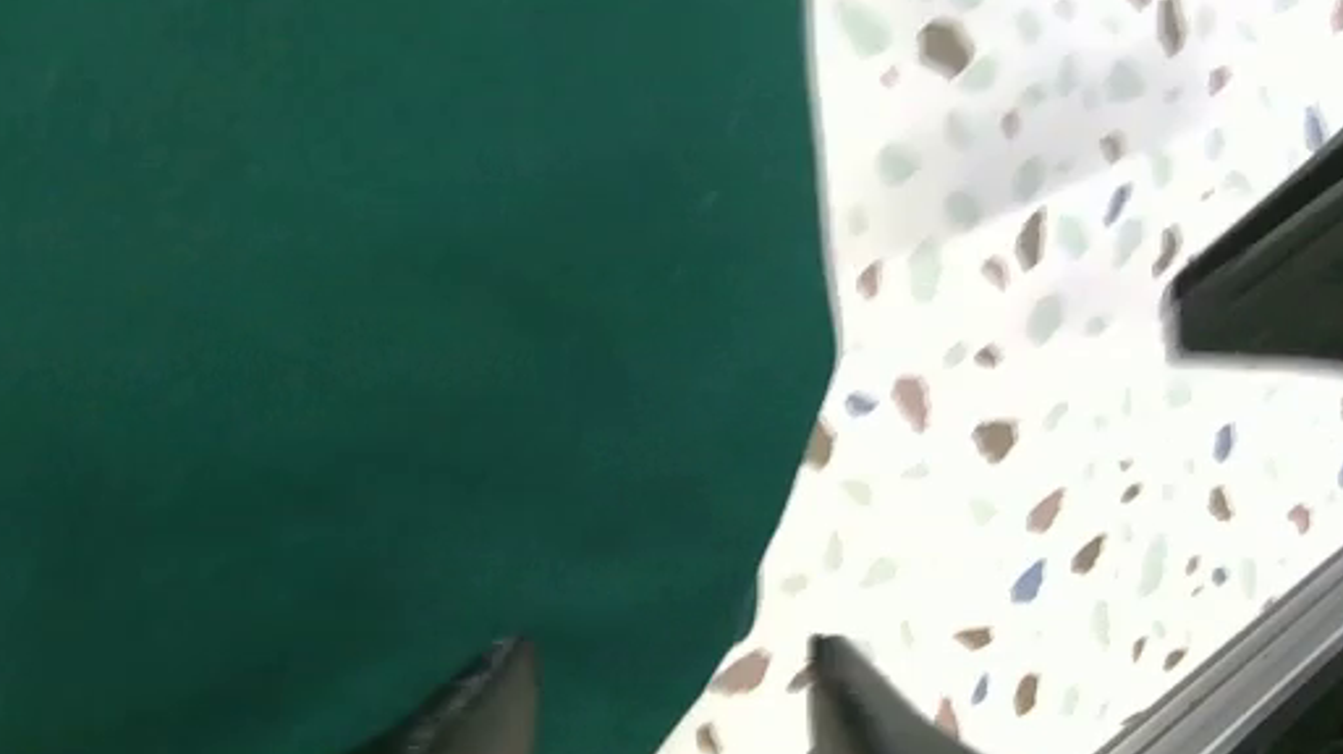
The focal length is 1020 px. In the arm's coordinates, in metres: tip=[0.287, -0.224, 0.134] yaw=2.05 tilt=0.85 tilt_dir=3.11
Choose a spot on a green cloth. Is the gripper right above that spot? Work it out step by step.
Green cloth: pixel (354, 305)
Where the gripper would land: (510, 561)
Gap right in the image ~ -0.029 m
Gap up in the image ~ 0.051 m
Image right, in the arm's axes = (cos(yaw), sin(yaw)) = (cos(2.05), sin(2.05)) = (-0.461, 0.887)
Image up, in the arm's axes = (-sin(yaw), cos(yaw)) = (-0.887, -0.461)
Move = gap right * image right + gap up * image up = -0.029 * (-0.461, 0.887) + 0.051 * (-0.887, -0.461) = (-0.032, -0.049) m
Goal = tip + move = (0.287, -0.224) + (-0.032, -0.049) = (0.255, -0.273) m
Length of the move = sqrt((-0.032)**2 + (-0.049)**2) = 0.059 m
Lined up (within 0.02 m)? 0.059 >= 0.02, so no
